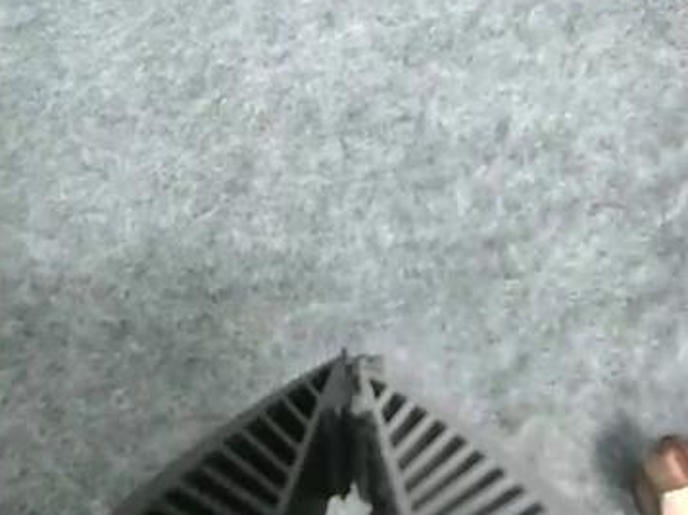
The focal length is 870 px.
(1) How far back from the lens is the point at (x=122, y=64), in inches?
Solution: 8.4 in
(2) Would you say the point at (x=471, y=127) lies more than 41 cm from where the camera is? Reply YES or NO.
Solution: NO
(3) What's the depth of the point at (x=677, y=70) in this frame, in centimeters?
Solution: 19.8 cm
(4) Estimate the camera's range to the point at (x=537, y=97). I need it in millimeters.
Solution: 199 mm
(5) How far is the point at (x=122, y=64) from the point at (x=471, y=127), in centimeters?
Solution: 8.6 cm
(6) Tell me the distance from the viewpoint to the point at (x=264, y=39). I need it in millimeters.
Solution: 211 mm
